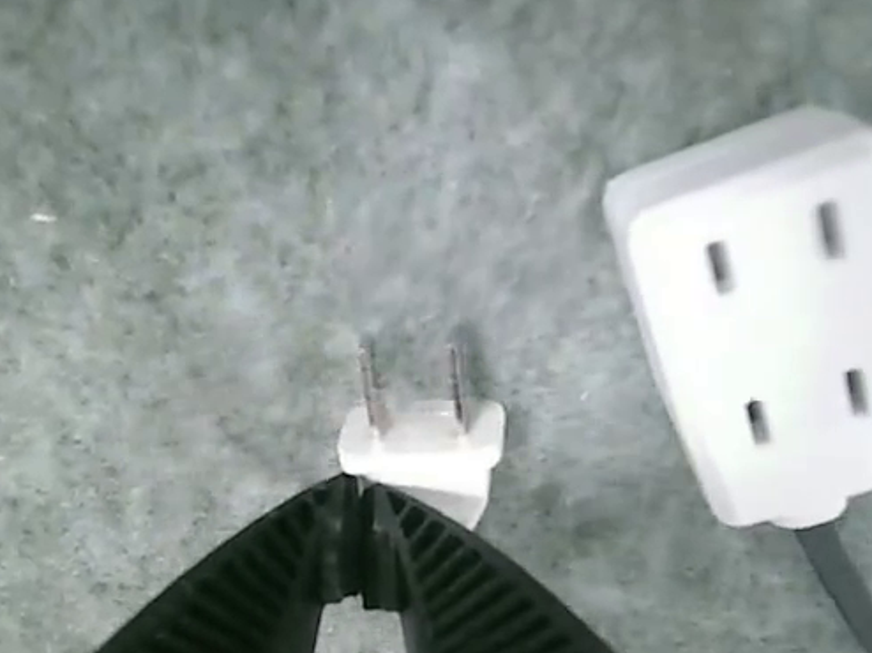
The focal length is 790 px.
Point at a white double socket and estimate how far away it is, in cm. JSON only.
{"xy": [774, 311], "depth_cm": 9.5}
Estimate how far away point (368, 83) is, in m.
0.100
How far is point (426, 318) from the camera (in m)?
0.115
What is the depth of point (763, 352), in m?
0.097
